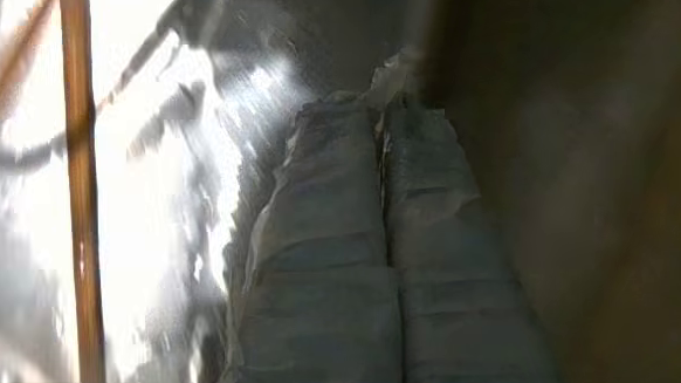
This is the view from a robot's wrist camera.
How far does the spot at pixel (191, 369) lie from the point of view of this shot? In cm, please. 25.3
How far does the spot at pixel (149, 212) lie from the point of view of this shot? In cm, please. 23.0
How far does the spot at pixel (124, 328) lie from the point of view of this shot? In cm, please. 24.5
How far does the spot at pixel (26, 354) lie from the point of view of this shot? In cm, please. 24.4
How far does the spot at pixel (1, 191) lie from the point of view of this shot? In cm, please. 22.1
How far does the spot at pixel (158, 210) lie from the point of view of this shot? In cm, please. 23.0
